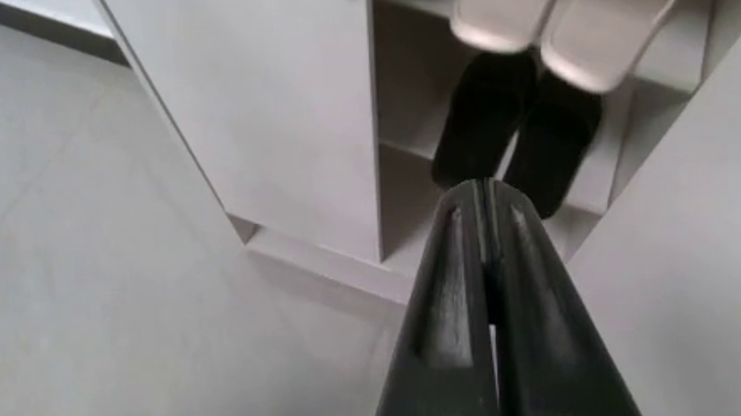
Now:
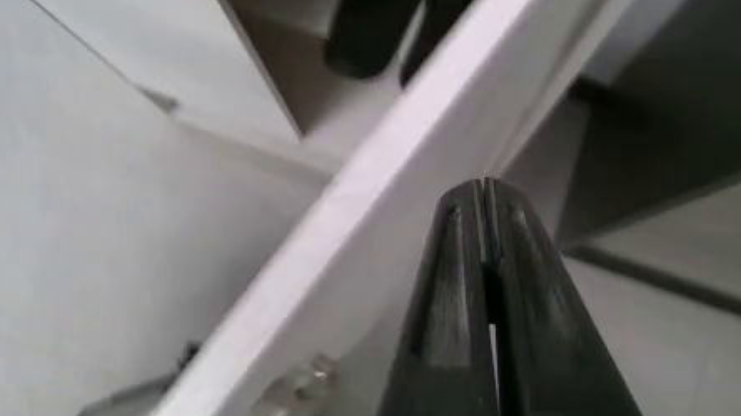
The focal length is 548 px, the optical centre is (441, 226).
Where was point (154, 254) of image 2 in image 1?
[211, 384]
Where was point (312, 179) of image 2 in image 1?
[378, 311]
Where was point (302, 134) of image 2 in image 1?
[384, 255]
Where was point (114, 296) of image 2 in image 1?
out of view
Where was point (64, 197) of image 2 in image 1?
[130, 325]
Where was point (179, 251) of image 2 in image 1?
[237, 380]
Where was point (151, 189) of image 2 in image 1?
[217, 318]
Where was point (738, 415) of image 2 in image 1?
out of view
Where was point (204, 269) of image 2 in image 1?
[261, 400]
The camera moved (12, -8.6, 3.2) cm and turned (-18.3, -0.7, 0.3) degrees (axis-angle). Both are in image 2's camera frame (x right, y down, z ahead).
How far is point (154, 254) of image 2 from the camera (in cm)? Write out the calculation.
Same point in image 1: (211, 384)
Lens distortion: small
Without the rotation = (211, 384) rotated by (18.3, 0.7, -0.3) degrees = (228, 206)
Shift in x = 228 - 154 = 74 px
Pixels from centre = 228 - 441 = -213 px
Depth = (focal length × move right - pixels from centre × move ahead) / shift = (548 × 12 - (-213) × 3.2) / 74 = (6576 - (-681.6)) / 74 = 7257.6 / 74 = 98.1 cm
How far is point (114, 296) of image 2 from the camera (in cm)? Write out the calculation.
Same point in image 1: out of view, so can't triangulate
Estimated depth ≈ 97.4 cm
